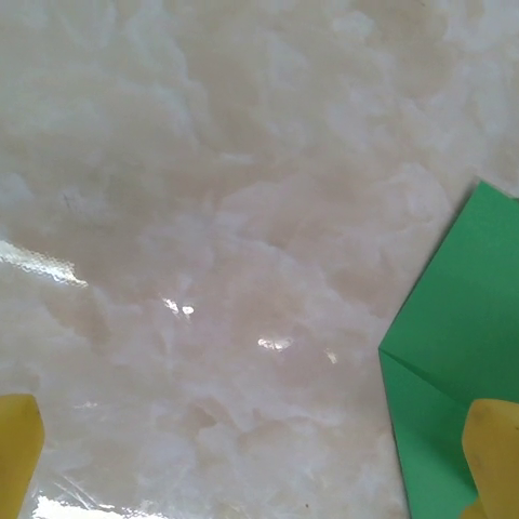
the green paper sheet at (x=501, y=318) offset left or right of the jaws	127 mm right
axial distance tip to the green paper sheet	114 mm
